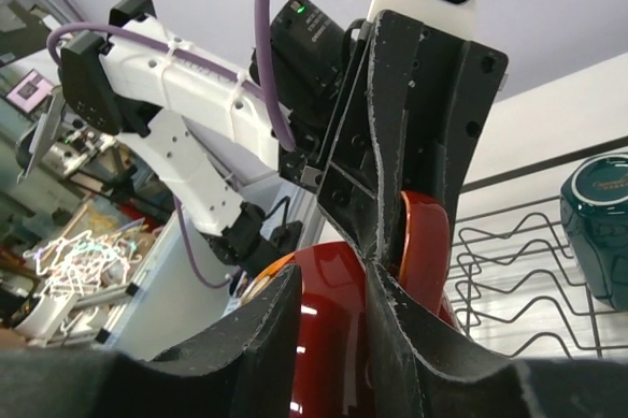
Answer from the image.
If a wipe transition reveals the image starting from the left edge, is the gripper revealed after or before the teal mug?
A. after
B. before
B
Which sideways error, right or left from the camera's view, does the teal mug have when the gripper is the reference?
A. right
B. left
A
